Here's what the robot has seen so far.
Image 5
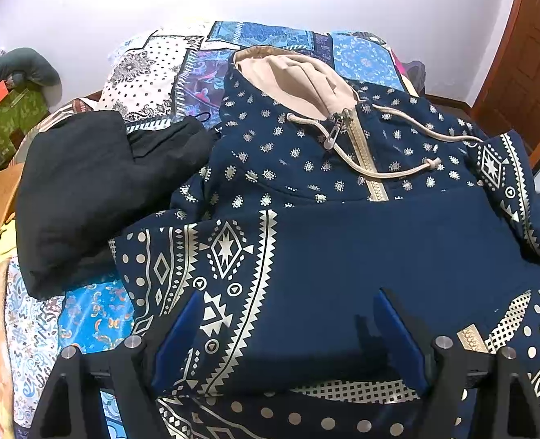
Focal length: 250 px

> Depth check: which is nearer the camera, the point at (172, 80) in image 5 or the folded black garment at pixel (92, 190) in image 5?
the folded black garment at pixel (92, 190) in image 5
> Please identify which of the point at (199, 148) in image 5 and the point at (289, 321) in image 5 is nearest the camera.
the point at (289, 321) in image 5
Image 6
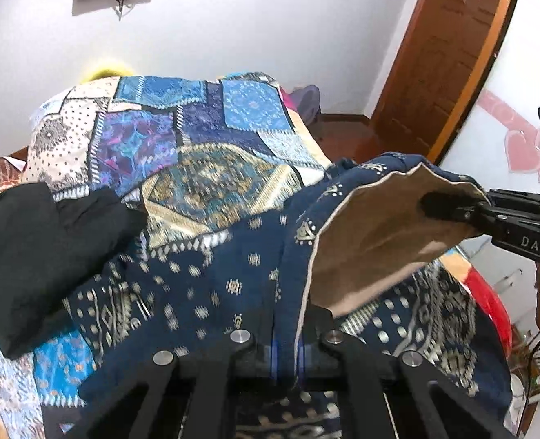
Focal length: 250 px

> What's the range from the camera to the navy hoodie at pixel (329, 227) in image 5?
20.2 centimeters
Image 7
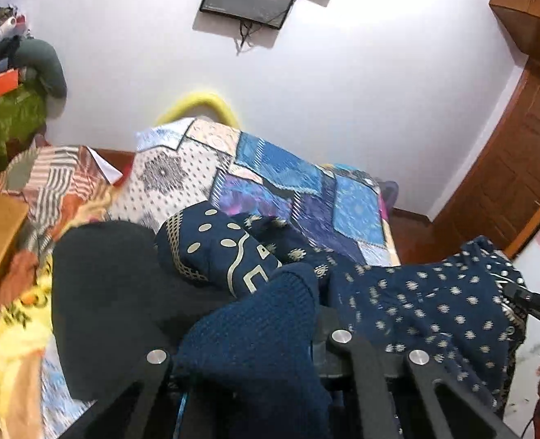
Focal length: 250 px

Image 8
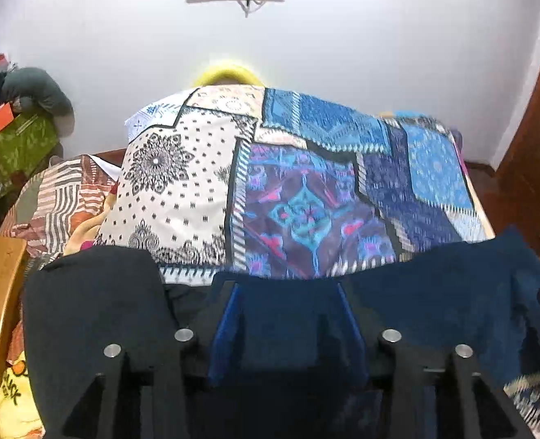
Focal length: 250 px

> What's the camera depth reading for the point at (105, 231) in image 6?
23.7 centimeters
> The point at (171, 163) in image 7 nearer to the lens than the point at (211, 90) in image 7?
yes
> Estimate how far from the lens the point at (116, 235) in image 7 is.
31.8 centimeters
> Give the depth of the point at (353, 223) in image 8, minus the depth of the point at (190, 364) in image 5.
12.3 centimeters
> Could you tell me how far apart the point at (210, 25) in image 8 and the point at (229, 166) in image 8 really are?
90.9 centimeters
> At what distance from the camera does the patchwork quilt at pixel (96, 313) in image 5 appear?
20.7 centimeters
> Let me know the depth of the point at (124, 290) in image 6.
22.7 centimeters
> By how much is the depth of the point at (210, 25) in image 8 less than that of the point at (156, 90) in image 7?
26.6 centimeters
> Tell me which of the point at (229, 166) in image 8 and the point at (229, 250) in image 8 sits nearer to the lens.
the point at (229, 250) in image 8
